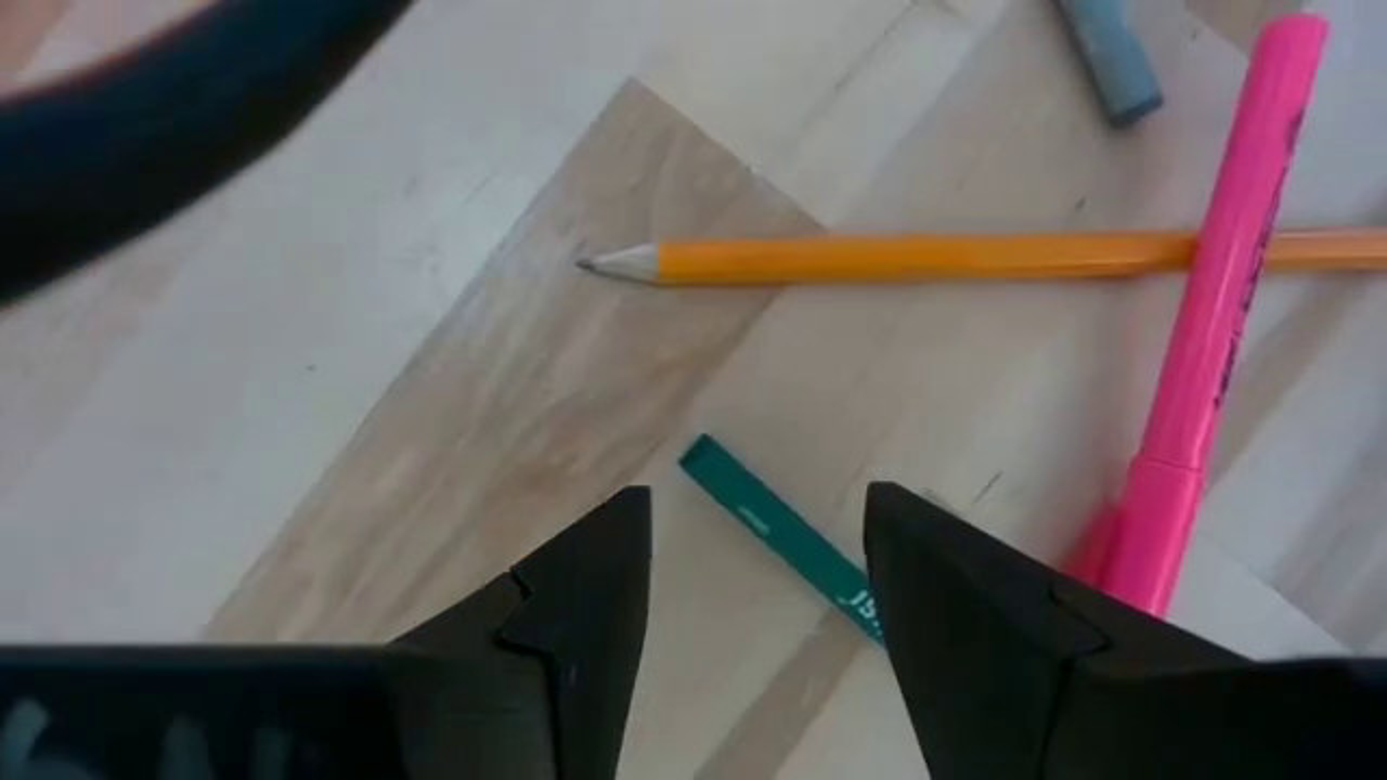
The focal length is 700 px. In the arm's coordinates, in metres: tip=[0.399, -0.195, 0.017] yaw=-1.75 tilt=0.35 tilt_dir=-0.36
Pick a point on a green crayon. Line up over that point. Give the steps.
Green crayon: at (781, 544)
Going straight down, the gripper lands at: (749, 504)
Gap right in the image: about 0.006 m
Gap up in the image: about -0.007 m
Image right, in the arm's axes = (cos(yaw), sin(yaw)) = (cos(-1.75), sin(-1.75)) = (-0.178, -0.984)
Image up, in the arm's axes = (-sin(yaw), cos(yaw)) = (0.984, -0.178)
Move = gap right * image right + gap up * image up = 0.006 * (-0.178, -0.984) + (-0.007) * (0.984, -0.178) = (-0.008, -0.005) m
Target = tip + move = (0.399, -0.195) + (-0.008, -0.005) = (0.391, -0.200) m
Length of the move = sqrt((-0.008)^2 + (-0.005)^2) = 0.009 m
Lined up already (within 0.02 m)? 0.009 < 0.02, so yes
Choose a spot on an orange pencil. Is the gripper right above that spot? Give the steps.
Orange pencil: at (954, 258)
Going straight down, the gripper lands at: (749, 504)
Gap right in the image: about 0.037 m
Gap up in the image: about 0.044 m
Image right, in the arm's axes = (cos(yaw), sin(yaw)) = (cos(-1.75), sin(-1.75)) = (-0.178, -0.984)
Image up, in the arm's axes = (-sin(yaw), cos(yaw)) = (0.984, -0.178)
Move = gap right * image right + gap up * image up = 0.037 * (-0.178, -0.984) + 0.044 * (0.984, -0.178) = (0.037, -0.044) m
Target = tip + move = (0.399, -0.195) + (0.037, -0.044) = (0.436, -0.239) m
Length of the move = sqrt(0.037^2 + (-0.044)^2) = 0.057 m
Lined up (within 0.02 m)? 0.057 >= 0.02, so no
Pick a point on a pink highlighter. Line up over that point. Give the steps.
Pink highlighter: at (1203, 326)
Going straight down, the gripper lands at: (749, 504)
Gap right in the image: about 0.075 m
Gap up in the image: about 0.031 m
Image right, in the arm's axes = (cos(yaw), sin(yaw)) = (cos(-1.75), sin(-1.75)) = (-0.178, -0.984)
Image up, in the arm's axes = (-sin(yaw), cos(yaw)) = (0.984, -0.178)
Move = gap right * image right + gap up * image up = 0.075 * (-0.178, -0.984) + 0.031 * (0.984, -0.178) = (0.017, -0.079) m
Target = tip + move = (0.399, -0.195) + (0.017, -0.079) = (0.416, -0.274) m
Length of the move = sqrt(0.017^2 + (-0.079)^2) = 0.081 m
Lined up already (within 0.02 m)? 0.081 >= 0.02, so no
